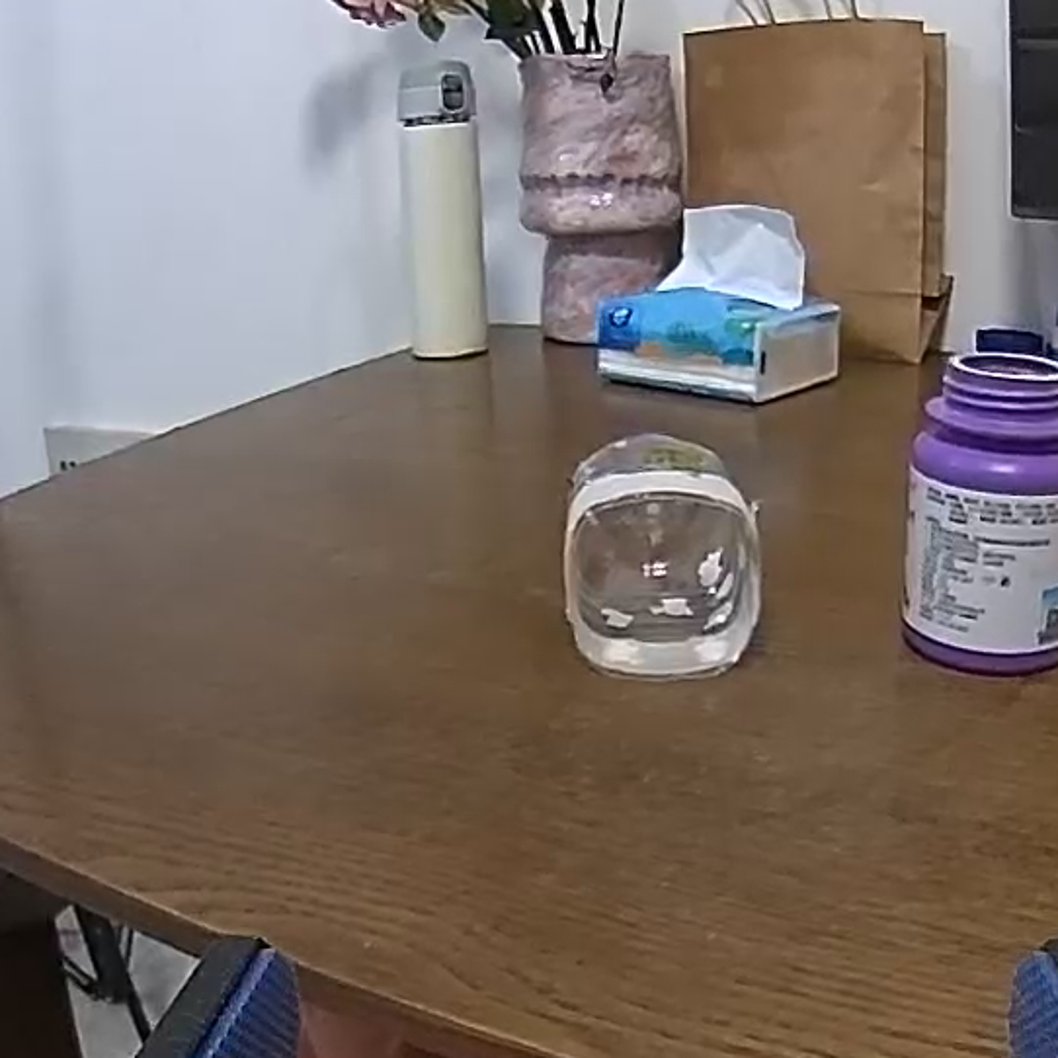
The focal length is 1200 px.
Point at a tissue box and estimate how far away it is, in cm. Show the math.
Pixel: (668, 338)
Edges: (597, 335), (838, 356)
Apparent size = sqrt((838 - 597)^2 + (356 - 335)^2) = 242 px
True size ≈ 16.4 cm
Distance from the camera = focal length * true size / apparent size = 1200 * 16.4 / 242 = 81.3 cm
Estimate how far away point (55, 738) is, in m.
0.366
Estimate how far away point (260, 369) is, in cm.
128.0
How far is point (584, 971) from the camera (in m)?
0.262
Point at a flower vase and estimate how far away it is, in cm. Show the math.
Pixel: (602, 153)
Edges: (522, 200), (680, 195)
Apparent size = sqrt((680 - 522)^2 + (200 - 195)^2) = 158 px
True size ≈ 12.6 cm
Distance from the camera = focal length * true size / apparent size = 1200 * 12.6 / 158 = 95.7 cm
